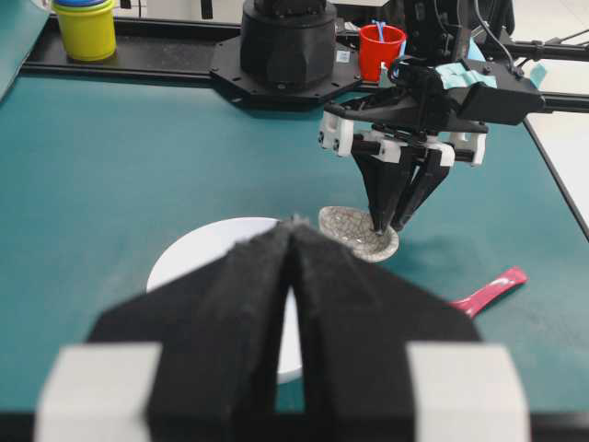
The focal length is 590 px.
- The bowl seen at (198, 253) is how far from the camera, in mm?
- 412 mm
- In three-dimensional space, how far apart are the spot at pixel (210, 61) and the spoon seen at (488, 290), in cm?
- 44.9 cm
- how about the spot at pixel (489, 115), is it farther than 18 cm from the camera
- yes
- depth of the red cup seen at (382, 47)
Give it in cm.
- 67.8 cm
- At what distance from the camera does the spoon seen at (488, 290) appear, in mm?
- 444 mm
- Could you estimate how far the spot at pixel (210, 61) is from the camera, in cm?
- 72.5 cm
